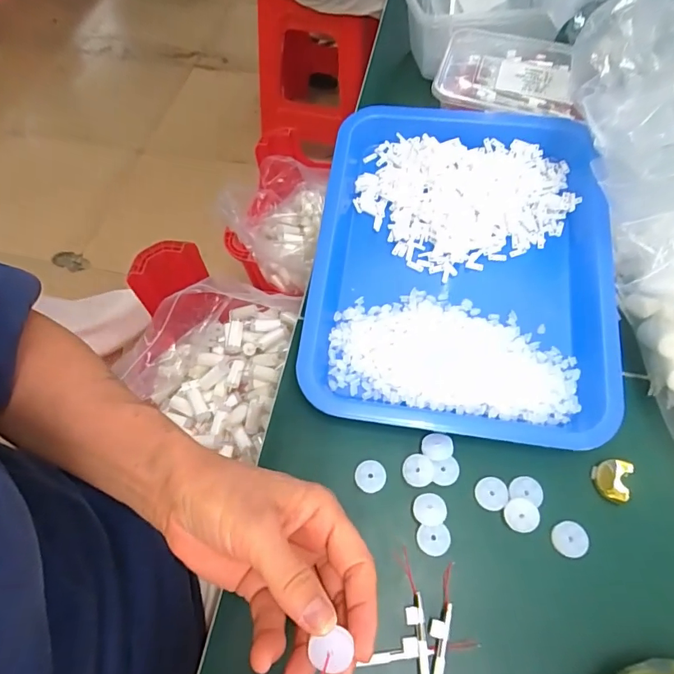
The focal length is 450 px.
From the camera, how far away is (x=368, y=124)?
407mm

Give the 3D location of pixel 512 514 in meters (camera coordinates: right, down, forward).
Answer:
(0.114, 0.115, 0.293)

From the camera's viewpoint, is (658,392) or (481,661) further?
(658,392)

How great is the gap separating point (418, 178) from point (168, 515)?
31.5 cm

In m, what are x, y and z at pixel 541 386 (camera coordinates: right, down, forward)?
(0.148, 0.035, 0.326)

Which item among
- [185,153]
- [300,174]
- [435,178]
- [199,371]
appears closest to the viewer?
[435,178]

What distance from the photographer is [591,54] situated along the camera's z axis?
326 mm

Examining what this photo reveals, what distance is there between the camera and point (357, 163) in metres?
0.42

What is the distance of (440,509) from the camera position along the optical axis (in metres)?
0.29

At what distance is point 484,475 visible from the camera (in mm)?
308

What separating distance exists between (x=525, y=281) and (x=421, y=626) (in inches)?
10.21

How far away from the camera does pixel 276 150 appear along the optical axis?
3.037 feet

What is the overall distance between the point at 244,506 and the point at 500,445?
7.31 inches

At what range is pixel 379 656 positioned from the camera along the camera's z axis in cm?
26.0

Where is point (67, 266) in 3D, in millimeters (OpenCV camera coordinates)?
(-799, -209, 1336)

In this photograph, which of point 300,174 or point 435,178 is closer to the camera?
point 435,178

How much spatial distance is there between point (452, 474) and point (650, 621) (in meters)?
0.14

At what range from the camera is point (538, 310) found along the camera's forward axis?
355 mm

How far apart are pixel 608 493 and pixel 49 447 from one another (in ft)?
1.20

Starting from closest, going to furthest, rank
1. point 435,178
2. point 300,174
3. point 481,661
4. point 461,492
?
point 481,661 → point 461,492 → point 435,178 → point 300,174

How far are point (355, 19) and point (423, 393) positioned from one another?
111.0 centimetres

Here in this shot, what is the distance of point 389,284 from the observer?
367 millimetres

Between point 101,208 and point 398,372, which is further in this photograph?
point 101,208
